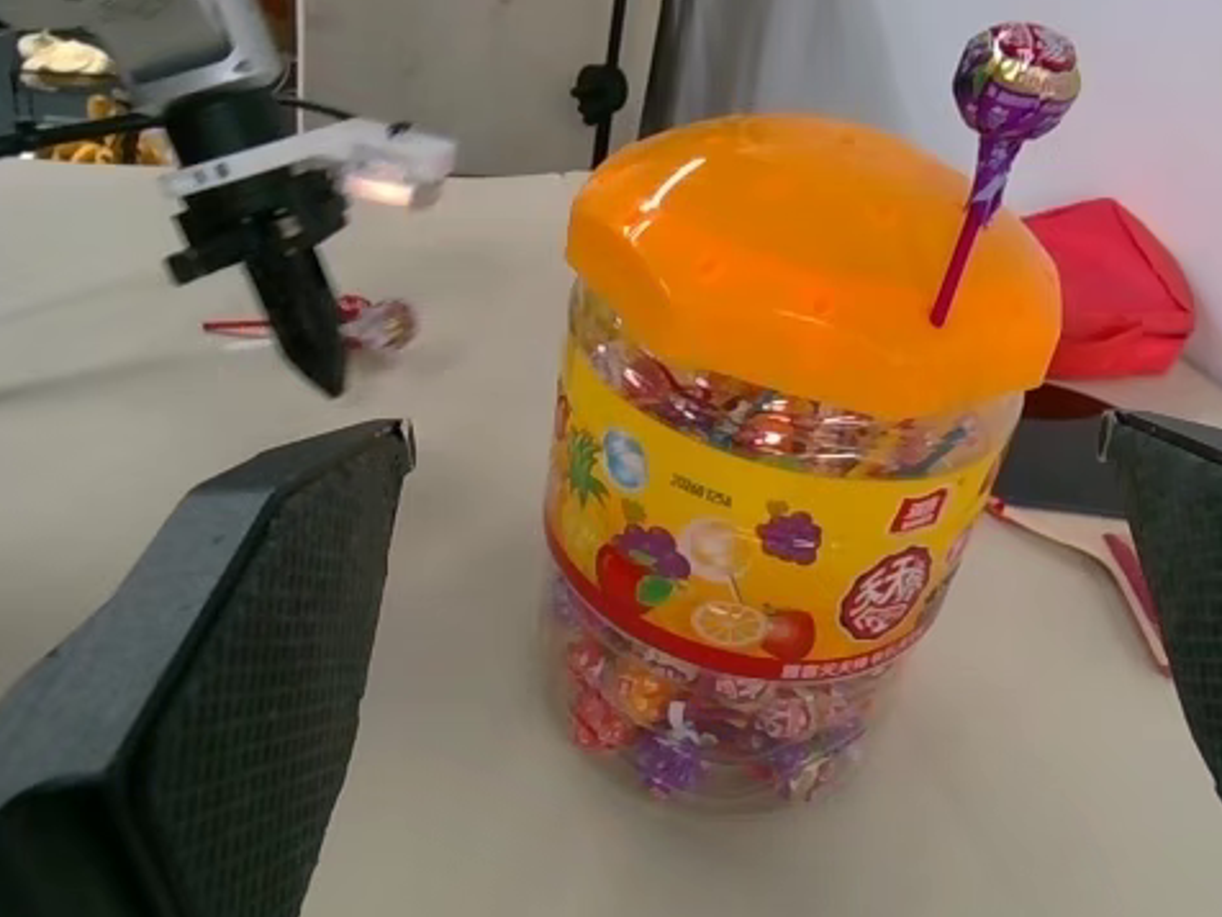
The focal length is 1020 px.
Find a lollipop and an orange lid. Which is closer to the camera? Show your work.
Lollipop: at (1020, 68), depth ≈ 21.6 cm
Orange lid: at (768, 253), depth ≈ 25.7 cm
Comparison: 21.6 < 25.7
Closer to the camera: lollipop
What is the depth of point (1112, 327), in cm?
67.4
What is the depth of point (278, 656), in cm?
7.1
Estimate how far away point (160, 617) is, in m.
0.06
